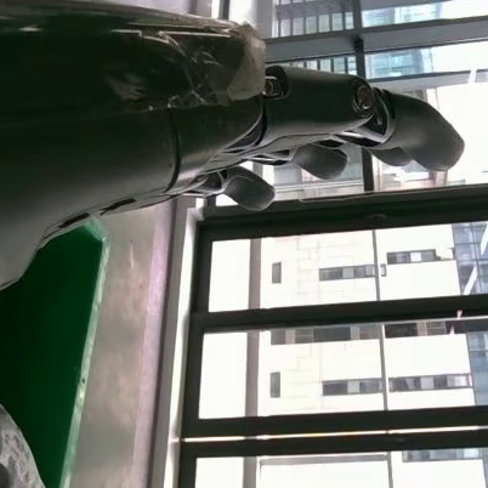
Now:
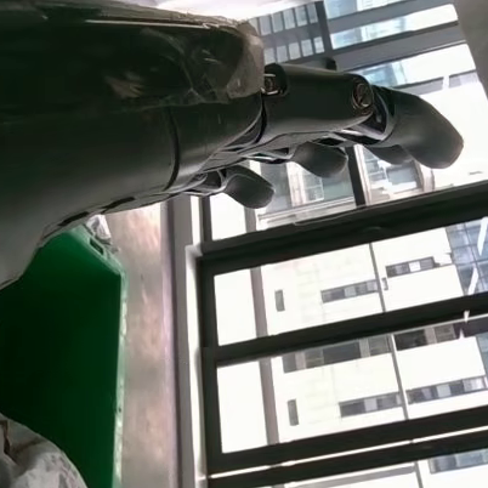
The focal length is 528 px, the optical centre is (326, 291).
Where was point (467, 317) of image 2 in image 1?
[460, 316]
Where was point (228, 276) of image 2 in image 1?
[227, 243]
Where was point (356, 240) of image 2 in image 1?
[360, 225]
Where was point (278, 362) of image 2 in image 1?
[267, 334]
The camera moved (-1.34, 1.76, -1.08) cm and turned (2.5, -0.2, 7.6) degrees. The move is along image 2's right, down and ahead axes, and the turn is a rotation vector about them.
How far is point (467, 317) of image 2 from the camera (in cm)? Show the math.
In image 1: (460, 316)
Lens distortion: small
Without the rotation = (460, 316) rotated by (-2.5, 0.2, -7.6) degrees = (466, 321)
Shift in y = 321 - 317 = 4 px, too small to triangulate
Depth: about 263.9 cm
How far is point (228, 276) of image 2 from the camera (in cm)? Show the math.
In image 1: (227, 243)
Lens distortion: small
Without the rotation = (227, 243) rotated by (-2.5, 0.2, -7.6) degrees = (225, 279)
Shift in x = 225 - 228 = -3 px, too small to triangulate
Depth: about 311.6 cm
